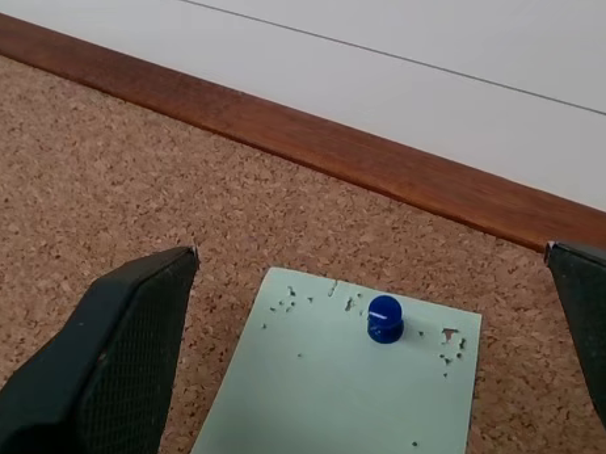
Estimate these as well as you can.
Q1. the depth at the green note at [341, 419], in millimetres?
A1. The camera is 104 millimetres from the green note at [341, 419].

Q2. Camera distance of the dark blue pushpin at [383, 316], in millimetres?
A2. The dark blue pushpin at [383, 316] sits about 110 millimetres away.

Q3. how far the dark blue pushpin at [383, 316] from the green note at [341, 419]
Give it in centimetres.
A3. Somewhere around 2.2 centimetres.

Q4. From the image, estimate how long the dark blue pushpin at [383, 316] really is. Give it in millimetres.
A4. Estimated 10 millimetres.

